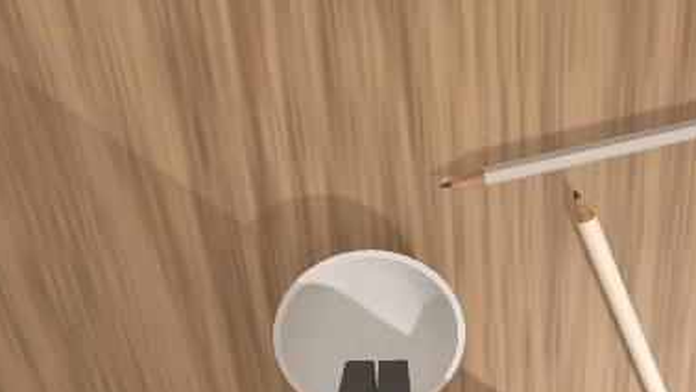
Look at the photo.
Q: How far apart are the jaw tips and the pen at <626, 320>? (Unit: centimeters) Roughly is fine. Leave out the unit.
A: 16
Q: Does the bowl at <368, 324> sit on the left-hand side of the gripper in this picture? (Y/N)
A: Y
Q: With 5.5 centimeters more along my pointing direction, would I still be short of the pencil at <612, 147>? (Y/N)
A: Y
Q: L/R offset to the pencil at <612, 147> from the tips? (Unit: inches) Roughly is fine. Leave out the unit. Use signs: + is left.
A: -4
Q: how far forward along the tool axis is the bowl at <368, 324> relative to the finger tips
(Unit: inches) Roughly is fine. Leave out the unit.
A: 4
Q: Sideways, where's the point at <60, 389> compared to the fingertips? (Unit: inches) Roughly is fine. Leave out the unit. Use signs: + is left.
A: +6
